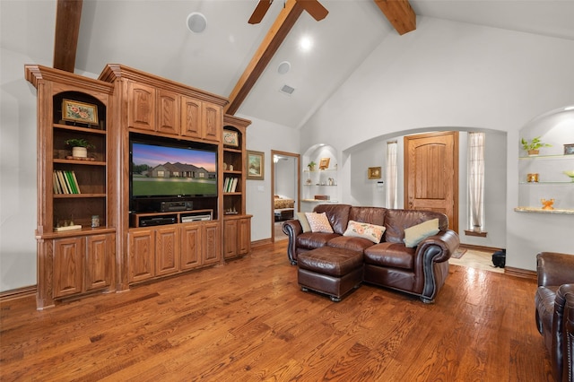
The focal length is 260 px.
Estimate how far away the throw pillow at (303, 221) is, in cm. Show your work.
Edges: (299, 212), (306, 232)
Actual size ≈ 36.7 cm
Apparent size = √((306 - 299)² + (232 - 212)²) = 21 px
Distance = focal length × actual size / apparent size = 260 × 36.7 / 21 = 454.4 cm
